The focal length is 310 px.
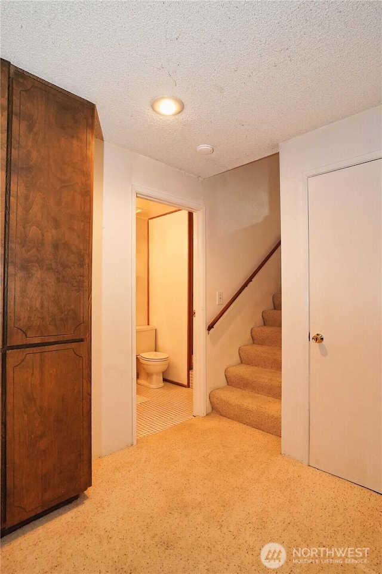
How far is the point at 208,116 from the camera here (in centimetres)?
201

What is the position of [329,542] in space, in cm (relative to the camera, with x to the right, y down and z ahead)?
(67, 123, 150)

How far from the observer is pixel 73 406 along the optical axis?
174 centimetres

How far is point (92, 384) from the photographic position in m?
2.21

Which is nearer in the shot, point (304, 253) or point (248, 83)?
point (248, 83)

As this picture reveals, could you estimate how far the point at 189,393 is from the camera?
12.5 feet

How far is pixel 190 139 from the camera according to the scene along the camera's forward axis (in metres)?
2.31

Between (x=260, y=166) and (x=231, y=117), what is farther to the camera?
(x=260, y=166)

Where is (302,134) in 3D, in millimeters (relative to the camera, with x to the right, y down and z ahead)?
(808, -1097, 2248)

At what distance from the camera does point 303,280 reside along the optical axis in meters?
2.23

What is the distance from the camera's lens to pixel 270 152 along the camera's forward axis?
2545 mm

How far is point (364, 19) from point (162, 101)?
3.46 feet

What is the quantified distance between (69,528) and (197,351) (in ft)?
5.79

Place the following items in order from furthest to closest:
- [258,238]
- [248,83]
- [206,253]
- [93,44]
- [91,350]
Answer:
[258,238] → [206,253] → [91,350] → [248,83] → [93,44]

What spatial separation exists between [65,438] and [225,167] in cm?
245

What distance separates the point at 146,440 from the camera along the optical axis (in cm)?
255

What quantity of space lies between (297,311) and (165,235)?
2.59 m

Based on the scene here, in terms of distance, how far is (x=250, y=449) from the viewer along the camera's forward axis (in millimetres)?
2391

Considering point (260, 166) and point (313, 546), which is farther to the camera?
point (260, 166)

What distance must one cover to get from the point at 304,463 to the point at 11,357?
79.7 inches

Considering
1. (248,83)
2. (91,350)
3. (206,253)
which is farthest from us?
(206,253)

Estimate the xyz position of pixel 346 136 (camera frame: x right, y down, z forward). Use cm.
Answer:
(102, -99, 204)

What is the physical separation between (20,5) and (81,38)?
25cm
